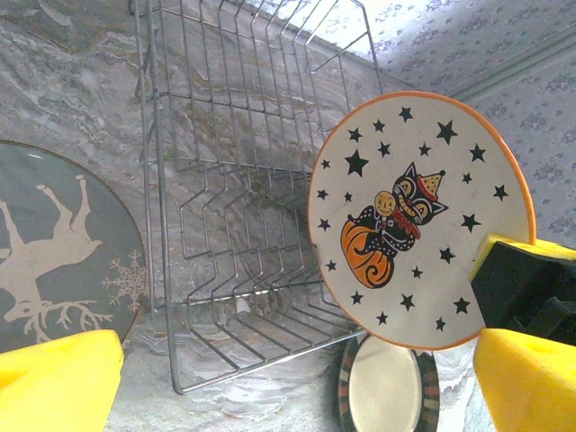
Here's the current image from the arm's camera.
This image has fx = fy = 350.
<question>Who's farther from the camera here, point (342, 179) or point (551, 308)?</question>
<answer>point (342, 179)</answer>
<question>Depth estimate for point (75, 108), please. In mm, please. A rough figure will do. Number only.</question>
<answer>345</answer>
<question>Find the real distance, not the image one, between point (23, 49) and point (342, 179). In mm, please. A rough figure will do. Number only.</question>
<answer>327</answer>
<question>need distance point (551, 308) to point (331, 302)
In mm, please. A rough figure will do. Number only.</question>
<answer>345</answer>
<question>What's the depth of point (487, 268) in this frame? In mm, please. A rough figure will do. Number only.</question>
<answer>224</answer>
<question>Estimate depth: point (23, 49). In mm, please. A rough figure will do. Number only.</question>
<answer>329</answer>
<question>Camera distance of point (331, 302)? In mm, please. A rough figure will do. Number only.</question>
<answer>490</answer>
